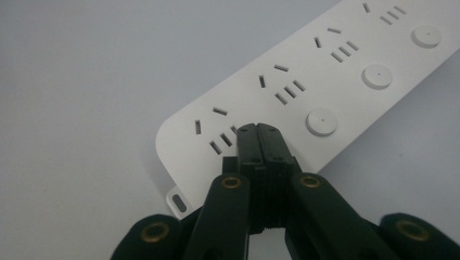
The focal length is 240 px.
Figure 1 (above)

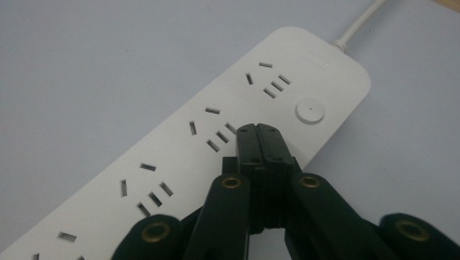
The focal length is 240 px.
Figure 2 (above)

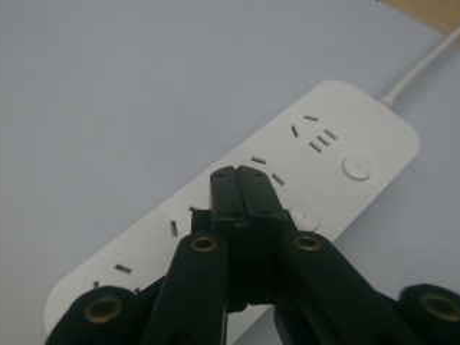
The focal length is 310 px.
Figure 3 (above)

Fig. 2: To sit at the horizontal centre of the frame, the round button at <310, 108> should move left.
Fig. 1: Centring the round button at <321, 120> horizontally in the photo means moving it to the left.
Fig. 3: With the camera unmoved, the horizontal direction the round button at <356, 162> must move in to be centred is left.
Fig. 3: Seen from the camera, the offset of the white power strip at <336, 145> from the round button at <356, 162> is 1 centimetre to the left, 1 centimetre up and 1 centimetre forward.
